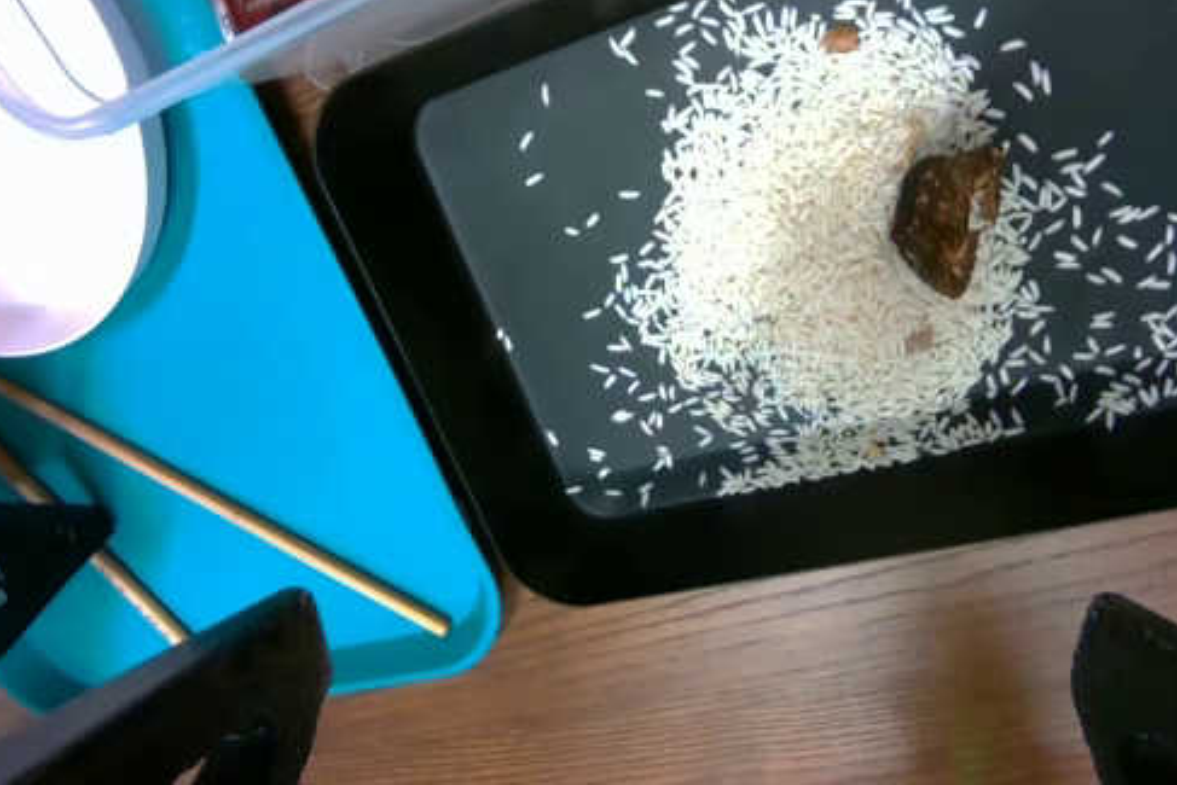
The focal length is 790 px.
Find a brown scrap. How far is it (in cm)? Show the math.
Location: (953, 184)
Endpoints: (918, 273), (969, 153)
Size in pixels = sqrt((969 - 918)^2 + (273 - 153)^2) = 130 px
Real size ≈ 3.6 cm
Distance = focal length * real size / size in pixels = 790 * 3.6 / 130 = 21.9 cm
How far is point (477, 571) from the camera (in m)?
0.332
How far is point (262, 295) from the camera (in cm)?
30.0
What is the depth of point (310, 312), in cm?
29.9
